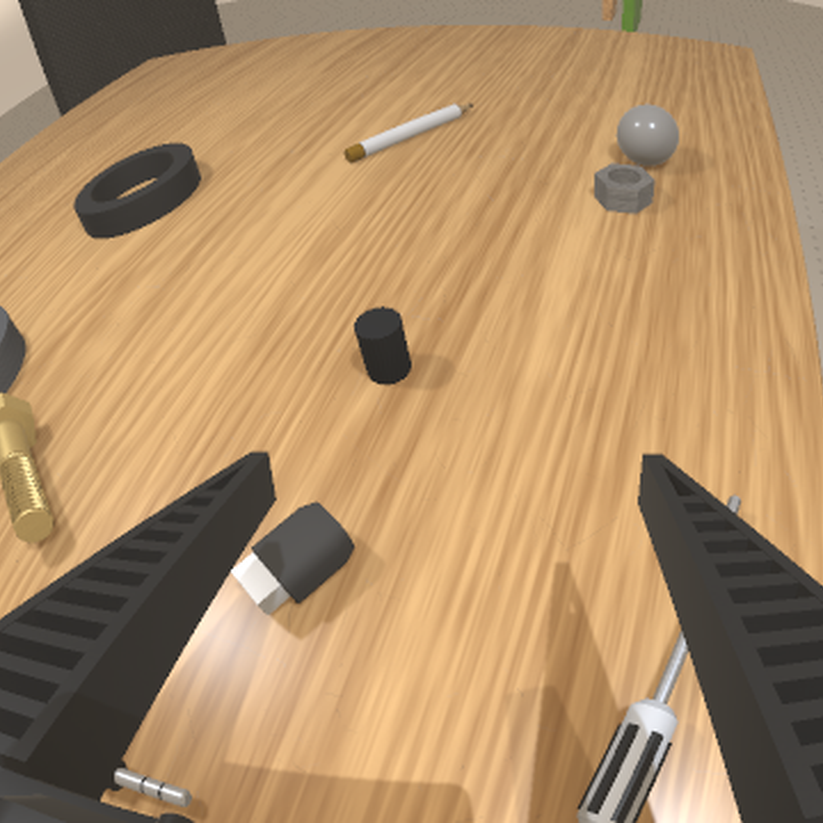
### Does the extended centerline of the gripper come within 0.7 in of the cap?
No.

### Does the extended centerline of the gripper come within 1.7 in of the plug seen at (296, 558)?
No.

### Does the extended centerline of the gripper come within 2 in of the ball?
No.

